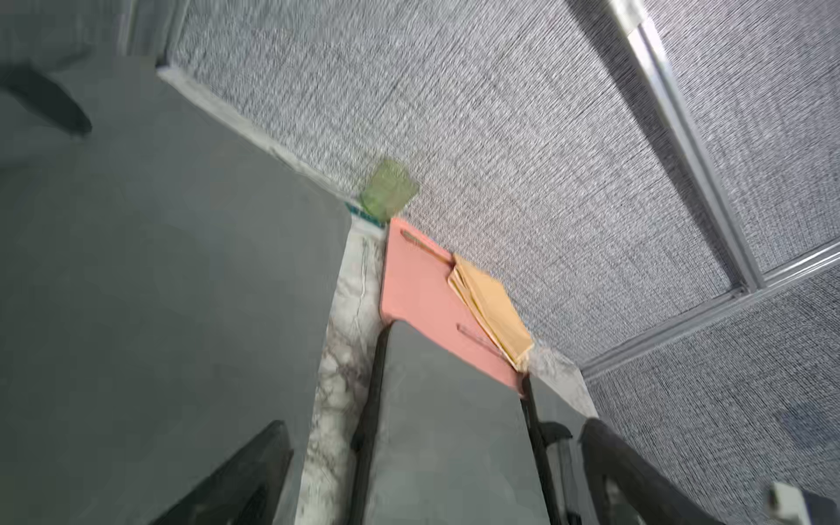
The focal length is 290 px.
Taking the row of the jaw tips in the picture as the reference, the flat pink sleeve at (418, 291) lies above it.
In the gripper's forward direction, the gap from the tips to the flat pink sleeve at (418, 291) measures 0.38 m.
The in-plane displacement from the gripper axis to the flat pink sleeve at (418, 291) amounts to 0.01 m left and 0.18 m down.
